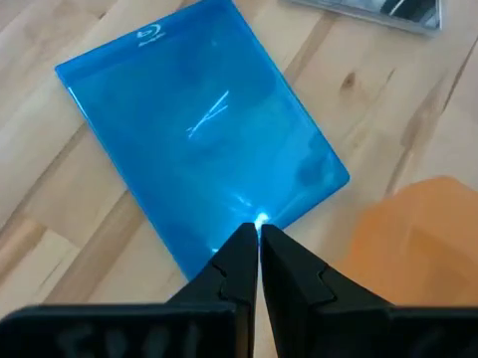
**How far do I need to slide sideways to line up with the blue case seen at [226, 162]?**
I need to move sideways to line up with the blue case seen at [226, 162], and the move is 1.3 centimetres to the left.

**The blue case seen at [226, 162]: how far in front of the fingers, along the direction the hand points?**
Only counting the approach direction, the blue case seen at [226, 162] is forward of the fingertip plane by 11.6 centimetres.

